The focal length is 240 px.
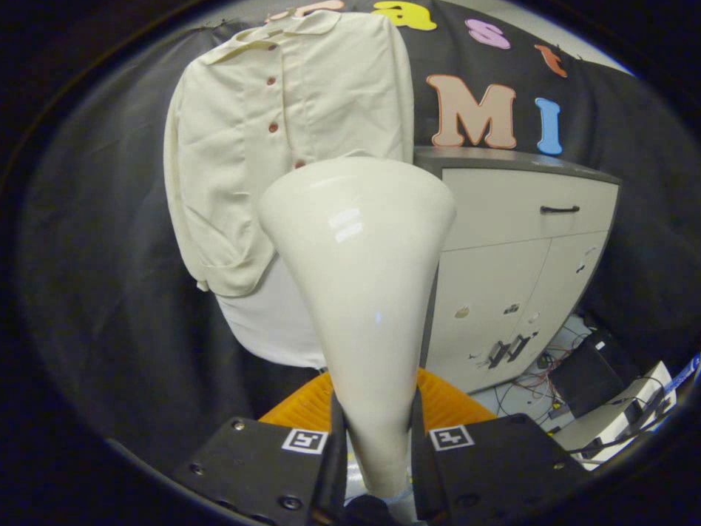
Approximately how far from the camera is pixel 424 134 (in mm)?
603

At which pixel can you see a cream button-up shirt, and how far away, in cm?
(256, 146), 28.6 cm

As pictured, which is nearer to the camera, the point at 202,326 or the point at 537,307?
the point at 537,307

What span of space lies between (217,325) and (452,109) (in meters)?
0.970

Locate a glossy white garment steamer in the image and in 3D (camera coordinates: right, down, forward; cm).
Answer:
(360, 279), at (0.4, 0.7, 8.8)

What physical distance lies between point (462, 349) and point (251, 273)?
0.522 meters

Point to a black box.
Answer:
[588,375]

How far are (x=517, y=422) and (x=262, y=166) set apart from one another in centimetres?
37.7

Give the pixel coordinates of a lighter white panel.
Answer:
(271,323)

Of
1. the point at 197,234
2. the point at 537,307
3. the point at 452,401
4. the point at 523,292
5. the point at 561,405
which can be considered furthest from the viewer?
the point at 561,405

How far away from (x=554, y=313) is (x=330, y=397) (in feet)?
2.370

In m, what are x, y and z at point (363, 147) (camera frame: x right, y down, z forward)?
(0.012, -0.176, 0.289)

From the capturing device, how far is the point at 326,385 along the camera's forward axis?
115 millimetres

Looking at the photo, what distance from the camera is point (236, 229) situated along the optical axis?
0.341 m

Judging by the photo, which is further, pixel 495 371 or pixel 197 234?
pixel 495 371

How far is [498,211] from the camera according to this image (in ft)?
1.012

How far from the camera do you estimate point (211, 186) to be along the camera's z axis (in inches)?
12.35

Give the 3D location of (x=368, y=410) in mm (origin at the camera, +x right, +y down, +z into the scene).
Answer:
(6, 75, 90)

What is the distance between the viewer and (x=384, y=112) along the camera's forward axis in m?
0.265

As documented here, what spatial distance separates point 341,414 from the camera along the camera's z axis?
0.289 feet

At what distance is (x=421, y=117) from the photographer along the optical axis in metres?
0.570

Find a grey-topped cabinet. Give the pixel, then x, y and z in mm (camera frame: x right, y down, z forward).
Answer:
(522,242), at (297, -46, 345)
